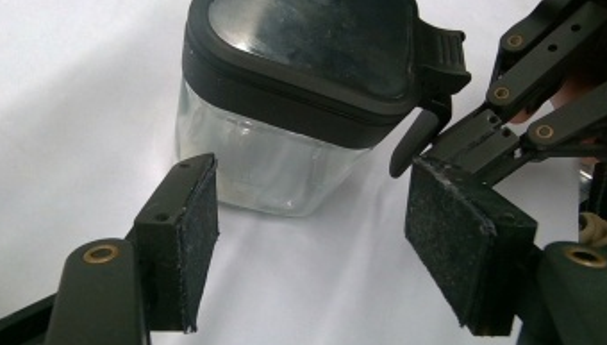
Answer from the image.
depth of pixel 449,42
Answer in cm. Round it. -> 15
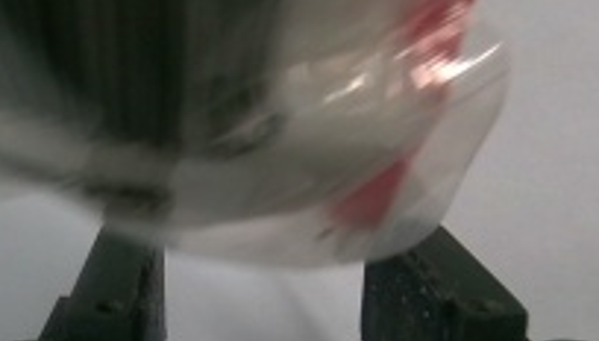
depth of pixel 16,201
Answer in cm. Round it. -> 16
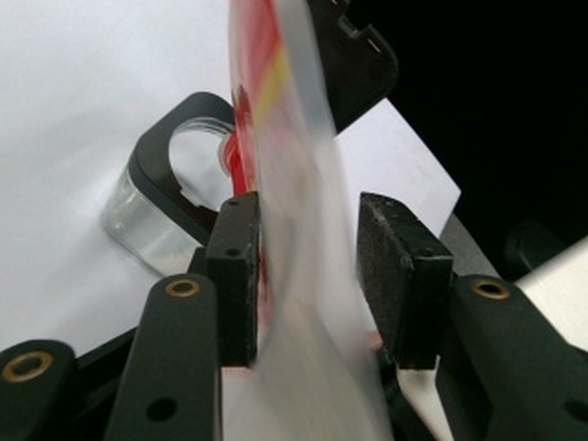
depth of pixel 35,228
Answer in cm. Round it. -> 22
